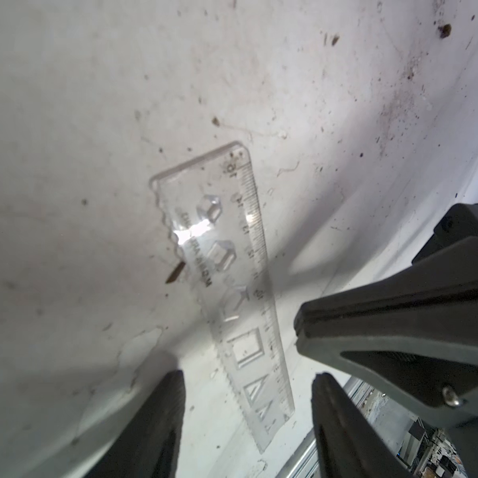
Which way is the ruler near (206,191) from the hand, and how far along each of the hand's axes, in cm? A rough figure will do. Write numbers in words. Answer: Left by one centimetre / up by six centimetres / forward by one centimetre
